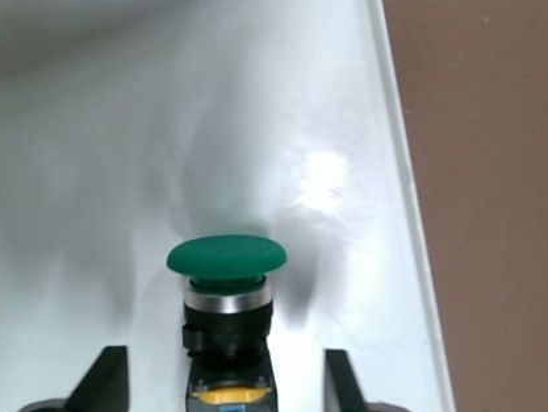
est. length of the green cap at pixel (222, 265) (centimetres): 4
